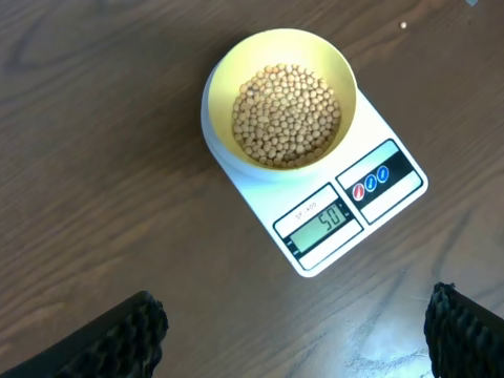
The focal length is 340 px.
The off-center distance of the pale yellow round bowl located at (344, 77) from the gripper centerline is 4.1 cm right.
Right now, the white digital kitchen scale located at (348, 210) is 22.9 cm from the gripper tips.
For the fingertips to be even with the pale yellow round bowl located at (344, 77), the arm must advance 22.3 cm.
